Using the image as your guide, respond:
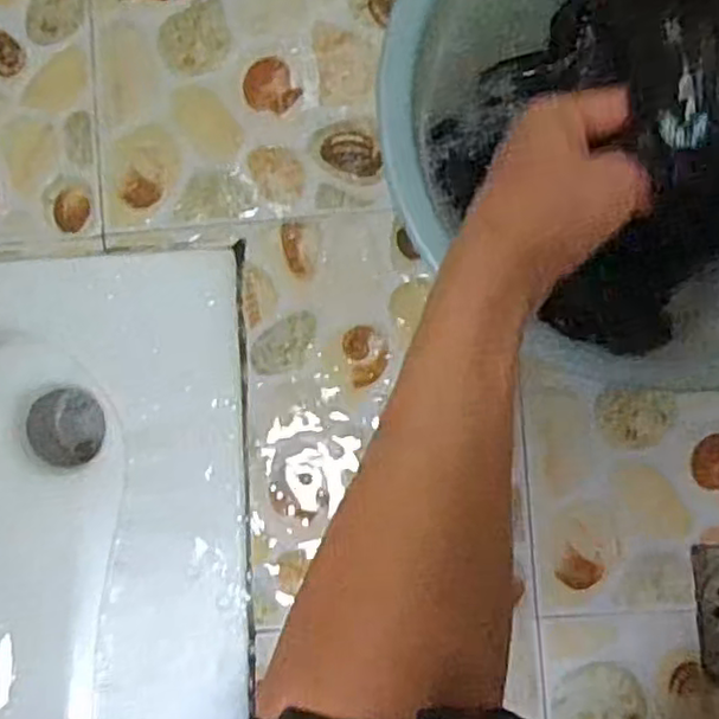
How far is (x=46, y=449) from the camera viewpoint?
78.4 cm

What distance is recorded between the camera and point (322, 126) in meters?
0.581

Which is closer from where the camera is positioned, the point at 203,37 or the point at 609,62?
the point at 609,62

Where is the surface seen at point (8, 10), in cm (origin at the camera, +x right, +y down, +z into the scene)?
(-26.8, -26.6, 60.1)

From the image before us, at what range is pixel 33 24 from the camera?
1.973ft

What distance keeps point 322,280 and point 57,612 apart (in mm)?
452

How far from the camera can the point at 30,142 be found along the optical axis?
59.4 cm

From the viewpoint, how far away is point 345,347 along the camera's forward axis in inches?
22.48

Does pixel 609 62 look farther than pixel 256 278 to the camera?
No

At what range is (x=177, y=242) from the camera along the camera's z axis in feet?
1.910

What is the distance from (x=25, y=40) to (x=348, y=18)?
9.75 inches

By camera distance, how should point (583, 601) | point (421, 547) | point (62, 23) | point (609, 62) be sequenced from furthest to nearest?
point (62, 23), point (583, 601), point (609, 62), point (421, 547)

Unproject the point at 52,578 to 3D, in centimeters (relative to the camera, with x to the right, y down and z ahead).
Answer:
(-30.6, 21.9, 76.6)

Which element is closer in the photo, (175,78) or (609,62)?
(609,62)

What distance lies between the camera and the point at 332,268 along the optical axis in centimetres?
57.4

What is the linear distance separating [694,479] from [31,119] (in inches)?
21.79

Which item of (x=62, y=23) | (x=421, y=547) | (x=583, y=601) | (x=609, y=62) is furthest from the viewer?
(x=62, y=23)

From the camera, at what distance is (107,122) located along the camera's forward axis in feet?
1.945

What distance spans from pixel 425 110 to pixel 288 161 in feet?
0.413

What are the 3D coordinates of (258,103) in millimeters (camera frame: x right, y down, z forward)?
(-75, -189, 583)

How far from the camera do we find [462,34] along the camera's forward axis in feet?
1.645

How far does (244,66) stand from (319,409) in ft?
0.856

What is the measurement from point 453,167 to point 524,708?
0.372 metres
